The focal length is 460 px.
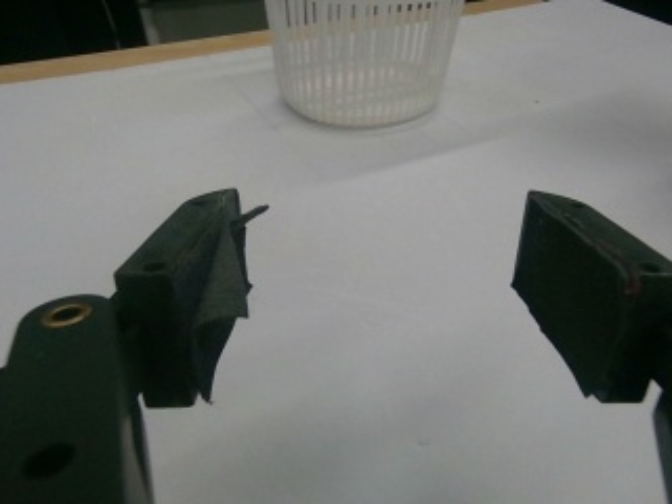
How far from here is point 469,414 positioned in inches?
6.64

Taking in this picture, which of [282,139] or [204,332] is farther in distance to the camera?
[282,139]

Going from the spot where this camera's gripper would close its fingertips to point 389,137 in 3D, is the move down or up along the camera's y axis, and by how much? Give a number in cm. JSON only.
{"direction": "up", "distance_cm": 7.5}

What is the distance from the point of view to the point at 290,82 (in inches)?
12.49

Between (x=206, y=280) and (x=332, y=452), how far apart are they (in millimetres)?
97

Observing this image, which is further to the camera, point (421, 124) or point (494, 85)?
point (494, 85)

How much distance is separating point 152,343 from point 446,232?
191 millimetres

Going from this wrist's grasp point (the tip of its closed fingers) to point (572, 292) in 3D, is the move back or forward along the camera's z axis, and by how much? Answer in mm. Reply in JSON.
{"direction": "back", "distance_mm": 21}

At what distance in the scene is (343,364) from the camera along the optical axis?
0.605 ft

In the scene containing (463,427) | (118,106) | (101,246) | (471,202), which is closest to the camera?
(463,427)

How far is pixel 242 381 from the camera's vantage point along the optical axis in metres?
0.178

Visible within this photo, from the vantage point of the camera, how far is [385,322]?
20.0 centimetres

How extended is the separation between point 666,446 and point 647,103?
0.406m

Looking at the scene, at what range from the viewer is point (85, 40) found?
1.448 metres

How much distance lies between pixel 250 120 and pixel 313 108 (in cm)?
4.8

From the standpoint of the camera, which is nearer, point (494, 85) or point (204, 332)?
point (204, 332)

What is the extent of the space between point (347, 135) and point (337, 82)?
37 millimetres

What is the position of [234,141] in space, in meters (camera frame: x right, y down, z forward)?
(-0.068, -0.074, 0.308)

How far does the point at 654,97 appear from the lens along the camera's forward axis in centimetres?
38.5

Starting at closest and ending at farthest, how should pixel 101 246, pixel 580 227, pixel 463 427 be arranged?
1. pixel 580 227
2. pixel 463 427
3. pixel 101 246

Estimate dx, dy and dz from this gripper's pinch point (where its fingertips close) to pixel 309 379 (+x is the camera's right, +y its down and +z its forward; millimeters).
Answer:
(-20, 54, 72)

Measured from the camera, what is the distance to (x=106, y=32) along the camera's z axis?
57.34 inches

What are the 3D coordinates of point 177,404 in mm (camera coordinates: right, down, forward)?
(-28, 27, 83)

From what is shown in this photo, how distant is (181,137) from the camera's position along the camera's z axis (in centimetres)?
31.1

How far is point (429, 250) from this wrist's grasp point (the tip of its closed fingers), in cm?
13.2

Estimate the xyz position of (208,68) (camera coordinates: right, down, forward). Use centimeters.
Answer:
(-10.8, -15.7, 39.5)

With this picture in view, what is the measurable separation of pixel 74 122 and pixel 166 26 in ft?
4.814
